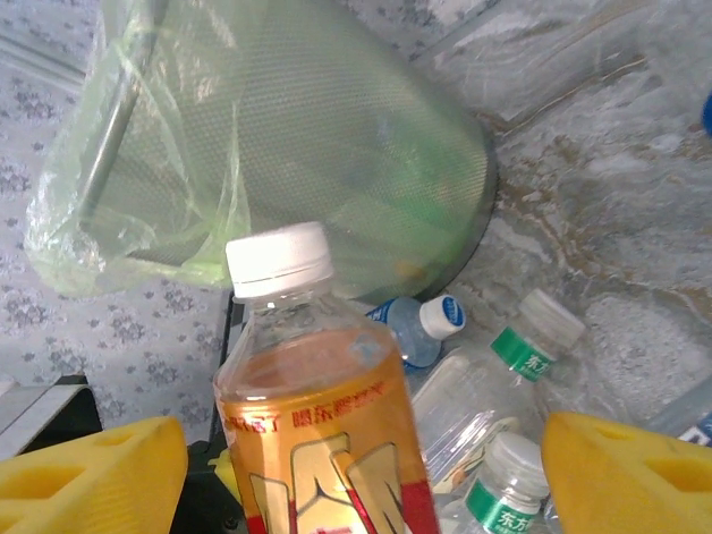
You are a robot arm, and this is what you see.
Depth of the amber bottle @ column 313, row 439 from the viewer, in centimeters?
11.2 cm, roughly.
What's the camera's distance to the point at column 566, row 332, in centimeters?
27.1 cm or so.
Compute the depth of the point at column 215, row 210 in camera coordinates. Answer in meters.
Around 0.245 m.
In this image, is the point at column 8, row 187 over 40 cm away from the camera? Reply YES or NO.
YES
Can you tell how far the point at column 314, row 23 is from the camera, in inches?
Maybe 10.4 in.
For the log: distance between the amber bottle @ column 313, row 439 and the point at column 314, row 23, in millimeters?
That's roughly 243 mm.
